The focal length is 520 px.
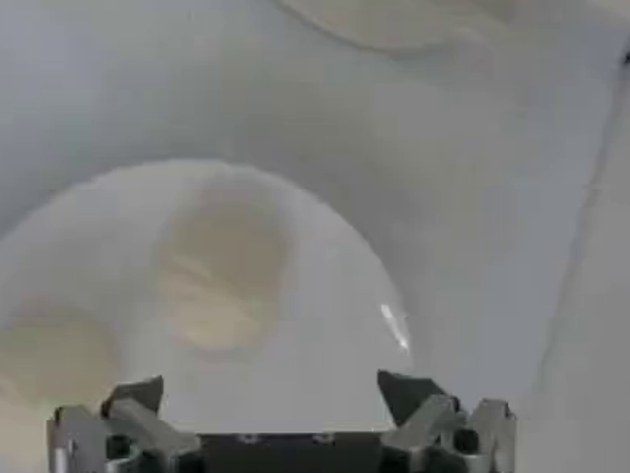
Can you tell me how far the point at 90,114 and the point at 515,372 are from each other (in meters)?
0.381

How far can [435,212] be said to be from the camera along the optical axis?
410 mm

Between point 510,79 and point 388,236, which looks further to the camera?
point 510,79

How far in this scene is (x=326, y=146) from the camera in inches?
14.46

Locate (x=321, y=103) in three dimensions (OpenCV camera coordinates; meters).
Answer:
(0.003, -0.090, 0.365)

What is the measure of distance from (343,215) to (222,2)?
0.527ft

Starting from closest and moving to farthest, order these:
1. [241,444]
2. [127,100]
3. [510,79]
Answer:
[241,444] → [127,100] → [510,79]

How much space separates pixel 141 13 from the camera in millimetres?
309

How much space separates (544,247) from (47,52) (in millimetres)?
402

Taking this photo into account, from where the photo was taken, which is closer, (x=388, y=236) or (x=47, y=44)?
(x=47, y=44)

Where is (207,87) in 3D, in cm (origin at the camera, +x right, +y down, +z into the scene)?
(-6.8, -9.4, 32.8)

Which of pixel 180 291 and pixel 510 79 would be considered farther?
pixel 510 79

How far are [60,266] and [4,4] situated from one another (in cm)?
14.9

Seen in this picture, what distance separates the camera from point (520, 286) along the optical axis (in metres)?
0.450

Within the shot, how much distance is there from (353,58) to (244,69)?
0.083 metres

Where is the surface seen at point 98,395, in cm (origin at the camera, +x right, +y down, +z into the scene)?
(-12.8, 9.4, 29.3)

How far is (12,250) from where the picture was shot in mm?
263

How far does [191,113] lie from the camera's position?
0.324 metres

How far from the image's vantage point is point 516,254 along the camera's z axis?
0.448 meters

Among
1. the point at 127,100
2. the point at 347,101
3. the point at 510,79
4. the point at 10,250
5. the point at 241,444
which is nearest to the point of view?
the point at 241,444

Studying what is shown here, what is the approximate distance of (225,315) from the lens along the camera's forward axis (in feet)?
1.079

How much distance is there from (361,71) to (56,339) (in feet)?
0.881

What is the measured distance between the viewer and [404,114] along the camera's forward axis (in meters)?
0.397
